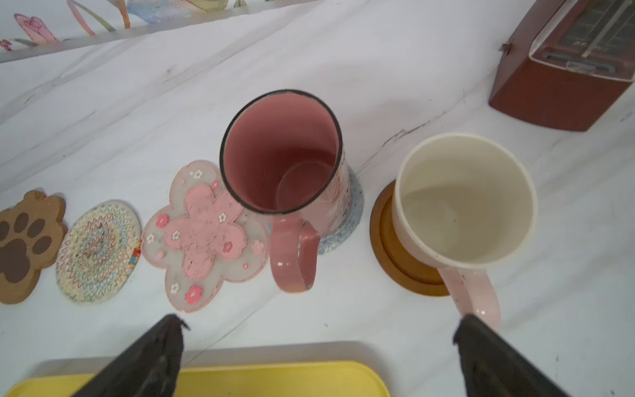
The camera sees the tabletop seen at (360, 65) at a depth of 33.9 cm.
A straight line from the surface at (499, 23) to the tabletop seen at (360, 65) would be 17.3 cm long.
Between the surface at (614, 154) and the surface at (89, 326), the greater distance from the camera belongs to the surface at (89, 326).
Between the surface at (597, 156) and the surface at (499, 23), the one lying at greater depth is the surface at (499, 23).
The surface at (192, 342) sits 28.6 cm from the camera.
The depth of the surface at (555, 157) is 27.5 cm.
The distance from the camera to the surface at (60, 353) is 30.6 cm.
